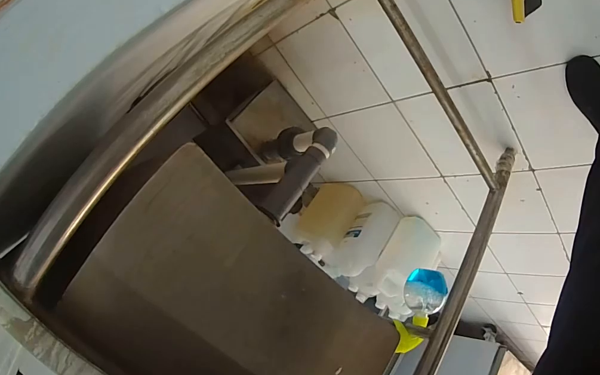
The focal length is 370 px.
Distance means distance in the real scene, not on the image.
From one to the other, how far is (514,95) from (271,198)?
1.894ft

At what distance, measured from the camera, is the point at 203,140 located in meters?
1.476

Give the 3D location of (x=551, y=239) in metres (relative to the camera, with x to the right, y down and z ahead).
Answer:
(0.902, 0.226, 1.117)

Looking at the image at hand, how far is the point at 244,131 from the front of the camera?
1159 mm

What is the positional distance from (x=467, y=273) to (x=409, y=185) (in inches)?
22.99

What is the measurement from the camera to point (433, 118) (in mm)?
911

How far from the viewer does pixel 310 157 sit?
2.687ft

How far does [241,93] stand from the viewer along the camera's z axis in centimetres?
128.3

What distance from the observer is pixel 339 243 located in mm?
1370

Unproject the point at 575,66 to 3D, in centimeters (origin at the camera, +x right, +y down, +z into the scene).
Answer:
(52.1, -22.8, 52.8)

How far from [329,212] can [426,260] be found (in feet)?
1.368

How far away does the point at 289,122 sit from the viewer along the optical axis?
4.149 ft

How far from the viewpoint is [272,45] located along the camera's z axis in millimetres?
1081

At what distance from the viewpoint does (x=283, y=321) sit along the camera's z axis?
0.502m

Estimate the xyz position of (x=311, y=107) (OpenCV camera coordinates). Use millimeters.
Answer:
(35, -258, 1183)

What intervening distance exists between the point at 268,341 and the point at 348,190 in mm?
1026
